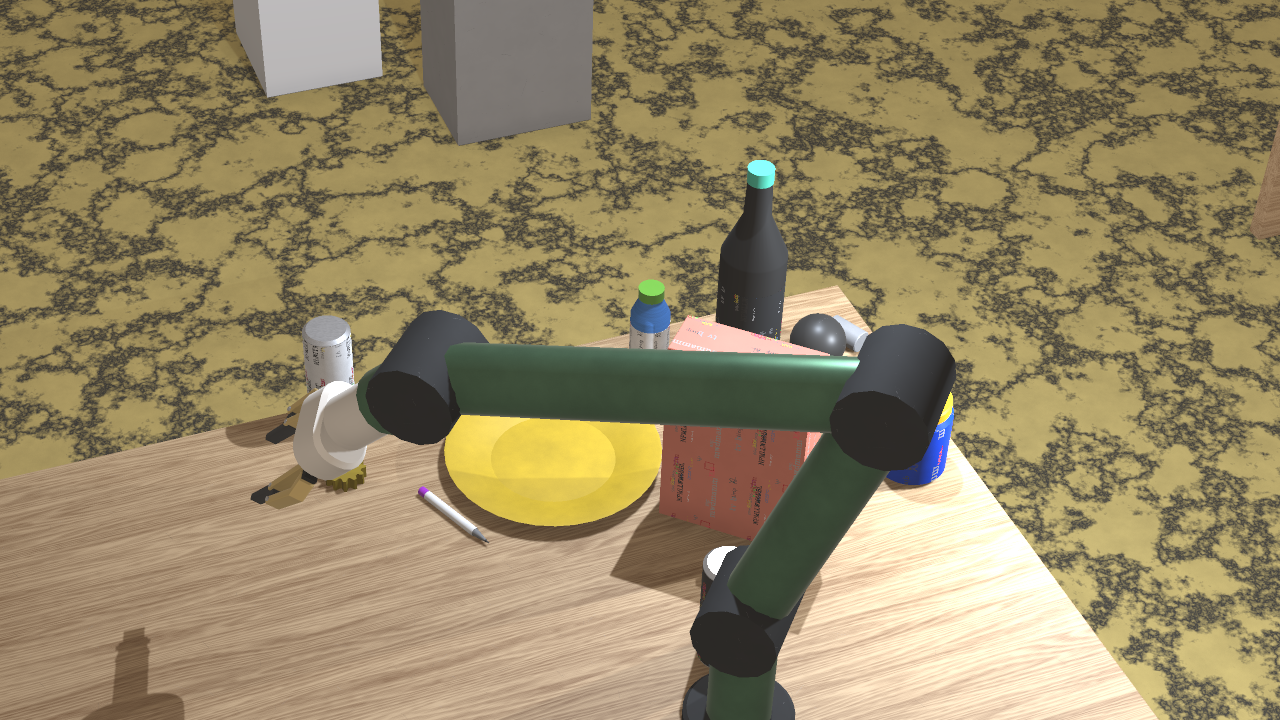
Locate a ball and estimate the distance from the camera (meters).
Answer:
(819, 334), 2.501 meters

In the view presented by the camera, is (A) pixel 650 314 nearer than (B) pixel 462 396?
No

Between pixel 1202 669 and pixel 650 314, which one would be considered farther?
pixel 1202 669

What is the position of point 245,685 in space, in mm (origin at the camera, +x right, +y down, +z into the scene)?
(-394, 325, 2150)

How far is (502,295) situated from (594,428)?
143.6cm

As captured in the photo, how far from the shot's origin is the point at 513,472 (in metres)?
2.39

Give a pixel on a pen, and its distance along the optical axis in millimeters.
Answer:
(451, 513), 2330 millimeters

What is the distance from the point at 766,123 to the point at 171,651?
2368 millimetres

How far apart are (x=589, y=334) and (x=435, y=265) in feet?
1.11

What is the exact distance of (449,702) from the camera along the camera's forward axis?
2142mm

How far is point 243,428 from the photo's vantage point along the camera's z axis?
7.992 feet

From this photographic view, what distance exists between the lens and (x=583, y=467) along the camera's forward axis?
7.873 feet

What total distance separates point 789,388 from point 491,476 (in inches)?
26.28

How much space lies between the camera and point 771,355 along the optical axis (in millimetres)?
1820

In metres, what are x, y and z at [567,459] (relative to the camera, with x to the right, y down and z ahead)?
(-0.081, 0.111, 2.409)

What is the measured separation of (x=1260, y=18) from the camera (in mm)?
4666

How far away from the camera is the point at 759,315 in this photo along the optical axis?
2.42 m

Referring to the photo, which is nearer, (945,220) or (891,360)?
(891,360)

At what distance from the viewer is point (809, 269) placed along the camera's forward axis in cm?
394.5
